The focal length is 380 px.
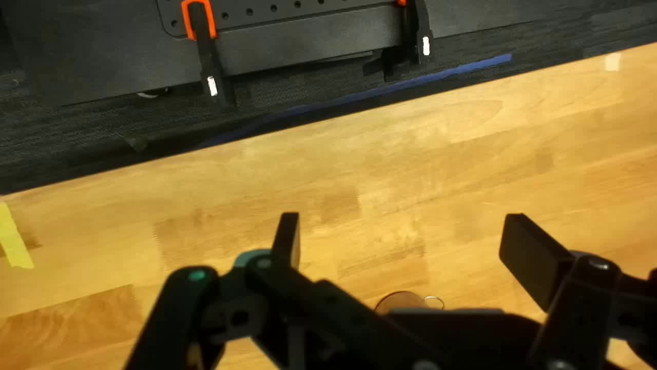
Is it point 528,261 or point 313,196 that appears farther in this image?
point 313,196

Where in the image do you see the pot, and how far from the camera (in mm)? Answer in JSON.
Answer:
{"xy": [402, 299], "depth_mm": 543}

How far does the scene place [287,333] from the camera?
98 millimetres

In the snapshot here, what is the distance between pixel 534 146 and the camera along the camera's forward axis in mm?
536

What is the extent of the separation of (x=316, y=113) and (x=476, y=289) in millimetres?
905

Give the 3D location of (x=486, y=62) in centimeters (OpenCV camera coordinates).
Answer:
(57.8, -45.7, 139.0)

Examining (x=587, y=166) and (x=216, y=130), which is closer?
(x=587, y=166)

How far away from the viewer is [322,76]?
4.284 ft

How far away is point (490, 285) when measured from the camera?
569mm

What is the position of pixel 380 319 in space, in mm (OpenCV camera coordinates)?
(11, 30, 85)

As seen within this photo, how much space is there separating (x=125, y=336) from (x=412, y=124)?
0.48 meters

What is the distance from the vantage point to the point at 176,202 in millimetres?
483

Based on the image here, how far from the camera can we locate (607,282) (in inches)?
4.15

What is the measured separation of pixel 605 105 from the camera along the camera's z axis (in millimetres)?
541

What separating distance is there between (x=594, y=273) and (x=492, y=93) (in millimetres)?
457

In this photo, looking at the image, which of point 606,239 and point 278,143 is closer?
point 278,143

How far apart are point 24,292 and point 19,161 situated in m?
0.99

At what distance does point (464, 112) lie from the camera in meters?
0.51
